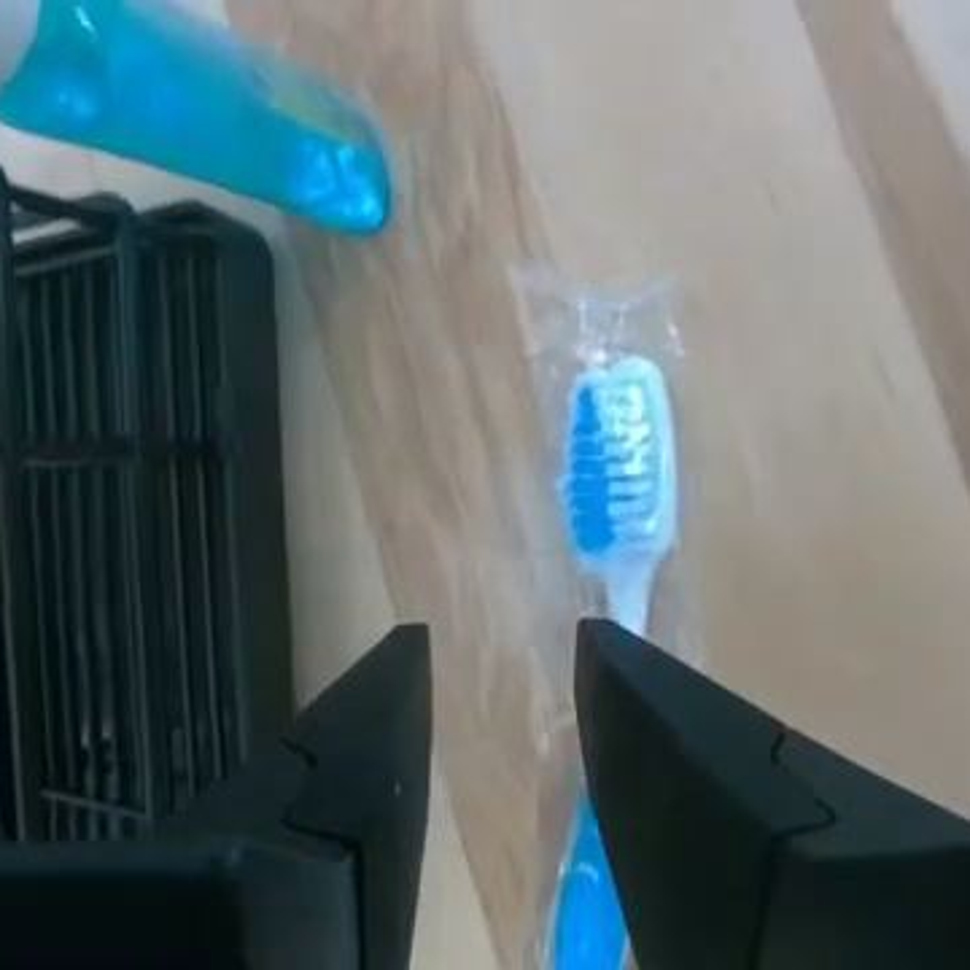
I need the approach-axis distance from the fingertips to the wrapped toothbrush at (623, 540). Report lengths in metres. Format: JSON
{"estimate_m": 0.032}
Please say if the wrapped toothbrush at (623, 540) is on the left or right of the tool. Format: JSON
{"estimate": "right"}
